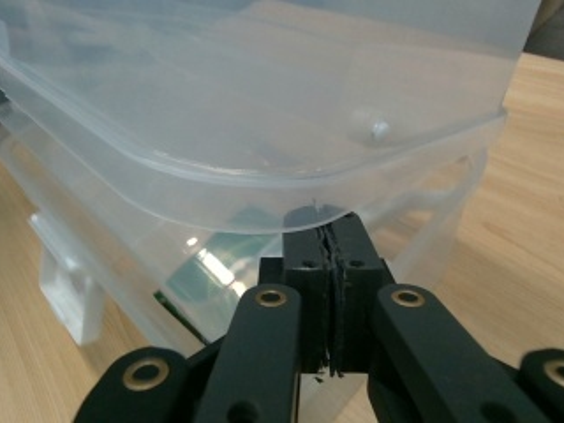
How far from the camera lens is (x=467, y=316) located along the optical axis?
239 mm

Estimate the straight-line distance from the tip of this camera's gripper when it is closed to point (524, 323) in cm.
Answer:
19.0

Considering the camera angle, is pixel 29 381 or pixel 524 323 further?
pixel 29 381

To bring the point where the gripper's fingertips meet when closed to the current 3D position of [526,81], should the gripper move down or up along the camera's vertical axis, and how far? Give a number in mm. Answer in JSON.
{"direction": "up", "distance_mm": 137}

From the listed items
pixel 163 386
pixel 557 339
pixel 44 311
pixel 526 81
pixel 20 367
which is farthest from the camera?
pixel 526 81

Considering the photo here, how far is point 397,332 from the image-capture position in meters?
0.062

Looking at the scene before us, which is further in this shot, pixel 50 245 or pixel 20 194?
pixel 20 194

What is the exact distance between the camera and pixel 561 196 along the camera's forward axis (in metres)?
0.285

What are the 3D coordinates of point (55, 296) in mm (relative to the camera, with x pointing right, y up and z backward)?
(-142, -54, -240)

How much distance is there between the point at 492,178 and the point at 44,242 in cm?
32.3

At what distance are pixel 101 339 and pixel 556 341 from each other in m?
0.296

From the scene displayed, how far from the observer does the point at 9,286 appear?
0.329 m

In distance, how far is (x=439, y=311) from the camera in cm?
6.7

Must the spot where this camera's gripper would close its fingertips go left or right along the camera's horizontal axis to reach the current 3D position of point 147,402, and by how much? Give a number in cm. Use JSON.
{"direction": "left", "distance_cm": 2.7}

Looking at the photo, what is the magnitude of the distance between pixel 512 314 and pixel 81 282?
0.848 ft

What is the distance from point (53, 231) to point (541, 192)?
13.45 inches

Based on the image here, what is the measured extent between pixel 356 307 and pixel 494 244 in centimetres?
23.2

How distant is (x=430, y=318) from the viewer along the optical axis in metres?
0.065

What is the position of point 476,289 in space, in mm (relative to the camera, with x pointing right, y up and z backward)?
(128, -51, -249)

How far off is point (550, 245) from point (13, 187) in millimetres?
516

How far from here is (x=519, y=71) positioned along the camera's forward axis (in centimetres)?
39.5

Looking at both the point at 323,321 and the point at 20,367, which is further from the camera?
the point at 20,367

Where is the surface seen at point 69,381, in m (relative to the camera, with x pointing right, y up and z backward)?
(-0.144, -0.116, -0.259)

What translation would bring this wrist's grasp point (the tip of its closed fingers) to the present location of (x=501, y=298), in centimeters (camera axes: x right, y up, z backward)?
(13.0, -4.9, -13.0)

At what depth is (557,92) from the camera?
1.191 feet

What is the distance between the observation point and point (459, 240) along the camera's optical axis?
0.905 feet

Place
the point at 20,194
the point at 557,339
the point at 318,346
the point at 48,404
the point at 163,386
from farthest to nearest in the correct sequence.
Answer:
the point at 20,194
the point at 48,404
the point at 557,339
the point at 318,346
the point at 163,386
